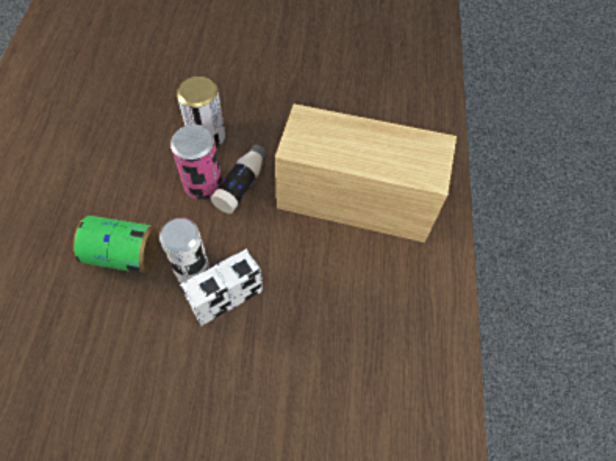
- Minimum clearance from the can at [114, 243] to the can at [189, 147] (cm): 9
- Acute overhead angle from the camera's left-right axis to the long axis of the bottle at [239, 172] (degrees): 62
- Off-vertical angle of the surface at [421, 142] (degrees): 90
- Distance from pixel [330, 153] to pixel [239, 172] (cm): 17
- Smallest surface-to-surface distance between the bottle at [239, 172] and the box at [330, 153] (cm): 4
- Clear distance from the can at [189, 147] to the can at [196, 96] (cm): 4
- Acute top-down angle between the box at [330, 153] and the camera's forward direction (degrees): 79
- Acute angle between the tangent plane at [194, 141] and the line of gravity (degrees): 90
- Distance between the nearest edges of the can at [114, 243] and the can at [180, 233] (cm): 4
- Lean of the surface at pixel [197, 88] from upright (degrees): 90
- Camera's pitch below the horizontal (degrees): 61
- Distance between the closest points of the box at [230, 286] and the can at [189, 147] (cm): 15
